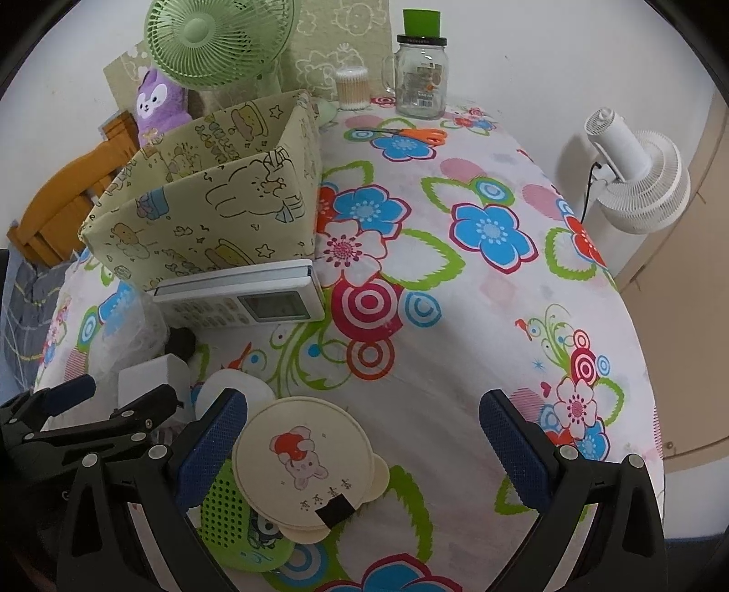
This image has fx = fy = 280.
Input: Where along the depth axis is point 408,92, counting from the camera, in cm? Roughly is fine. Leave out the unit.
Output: 32
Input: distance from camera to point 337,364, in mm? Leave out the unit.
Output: 172
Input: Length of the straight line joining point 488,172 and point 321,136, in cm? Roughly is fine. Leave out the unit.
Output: 23
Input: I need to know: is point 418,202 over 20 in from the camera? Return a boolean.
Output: false
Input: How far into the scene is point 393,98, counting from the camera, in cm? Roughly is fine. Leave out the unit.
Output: 42
